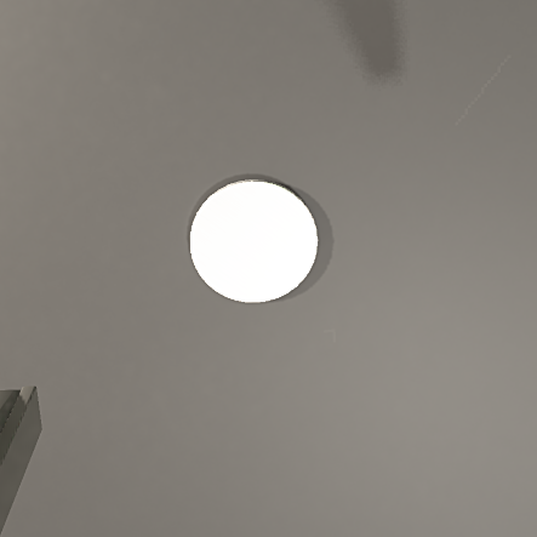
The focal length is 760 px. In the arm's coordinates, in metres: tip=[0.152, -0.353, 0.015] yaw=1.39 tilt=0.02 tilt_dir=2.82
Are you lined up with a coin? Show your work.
Coin: at (253, 240)
Spot straight below the gripper: (283, 252)
Offset right in the picture: about -0.006 m
Offset up in the picture: about 0.003 m
Picture right, in the arm's axes = (cos(yaw), sin(yaw)) = (cos(1.39), sin(1.39)) = (0.180, 0.984)
Picture up, in the arm's axes = (-sin(yaw), cos(yaw)) = (-0.984, 0.180)
Move = offset right * picture right + offset up * picture up = -0.006 * (0.180, 0.984) + 0.003 * (-0.984, 0.180) = (-0.004, -0.005) m
New position = tip + move = (0.152, -0.353) + (-0.004, -0.005) = (0.148, -0.358) m
Distance to move = sqrt((-0.004)^2 + (-0.005)^2) = 0.006 m
Lined up (within 0.02 m)? 0.006 < 0.02, so yes
